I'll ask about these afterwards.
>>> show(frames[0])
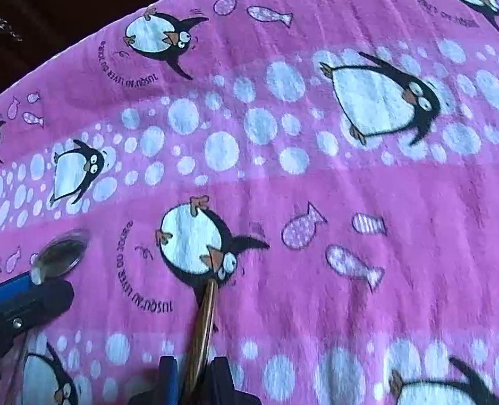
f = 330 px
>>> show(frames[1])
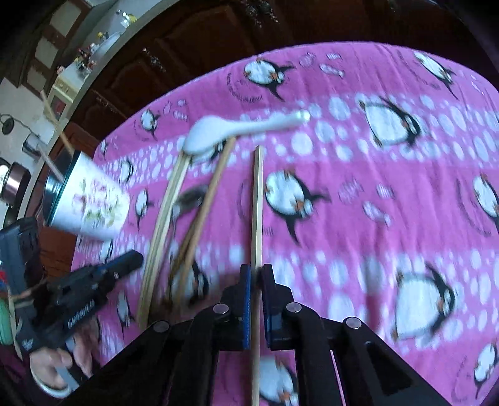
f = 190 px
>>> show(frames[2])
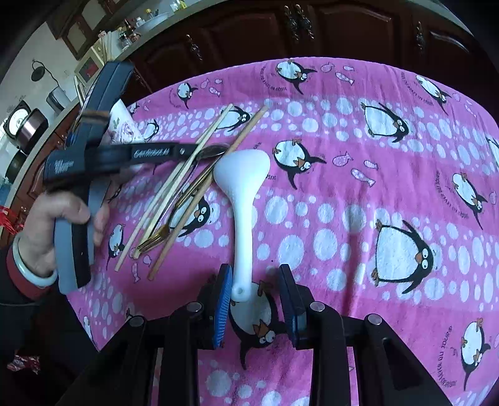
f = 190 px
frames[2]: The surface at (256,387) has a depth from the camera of 9.2 centimetres.
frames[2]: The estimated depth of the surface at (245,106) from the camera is 23.3 centimetres.
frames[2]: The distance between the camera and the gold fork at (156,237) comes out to 17.8 centimetres.
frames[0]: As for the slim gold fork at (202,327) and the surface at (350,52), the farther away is the surface at (350,52).
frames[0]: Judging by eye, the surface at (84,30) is 59.9 centimetres from the camera.
